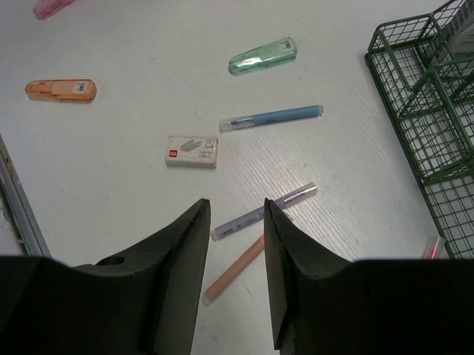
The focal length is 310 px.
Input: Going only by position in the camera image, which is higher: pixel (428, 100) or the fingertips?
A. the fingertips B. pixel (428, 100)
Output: B
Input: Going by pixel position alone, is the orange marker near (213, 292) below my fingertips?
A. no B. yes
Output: B
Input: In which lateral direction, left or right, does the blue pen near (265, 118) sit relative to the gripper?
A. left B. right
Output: B
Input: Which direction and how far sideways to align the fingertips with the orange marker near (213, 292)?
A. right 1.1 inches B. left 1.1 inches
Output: B
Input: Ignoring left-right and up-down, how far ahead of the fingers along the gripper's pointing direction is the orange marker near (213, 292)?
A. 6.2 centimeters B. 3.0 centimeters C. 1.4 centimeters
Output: C
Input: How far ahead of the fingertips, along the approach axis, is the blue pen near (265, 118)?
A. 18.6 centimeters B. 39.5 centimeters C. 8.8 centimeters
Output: A
